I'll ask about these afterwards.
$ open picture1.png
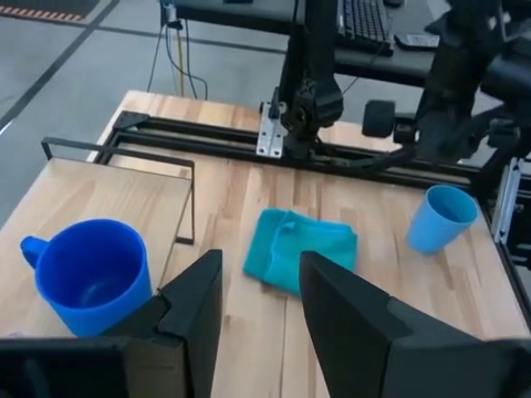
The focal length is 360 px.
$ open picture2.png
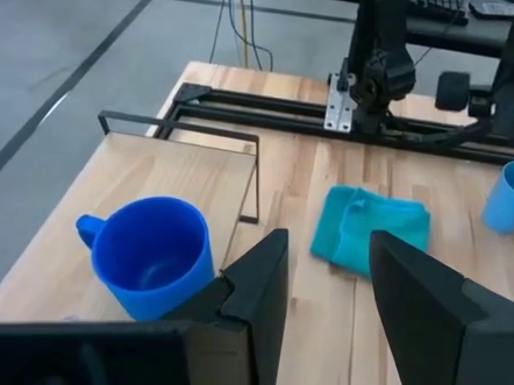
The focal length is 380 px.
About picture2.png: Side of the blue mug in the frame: left.
